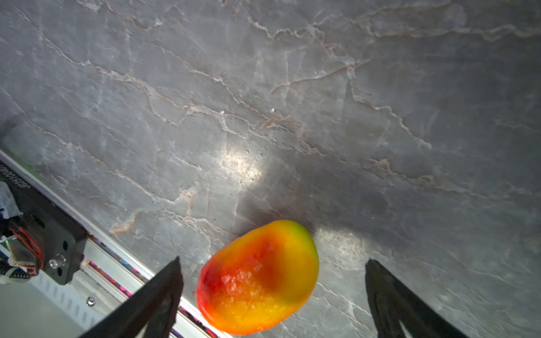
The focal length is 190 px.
Operator: how far away is the mango-like fruit seen at (x=258, y=278) from the camera in this shot
In inches, please.
Robot: 3.7 in
Operator: Longest visible extent of the mango-like fruit seen at (x=258, y=278)? In inches, please.
Robot: 2.8 in
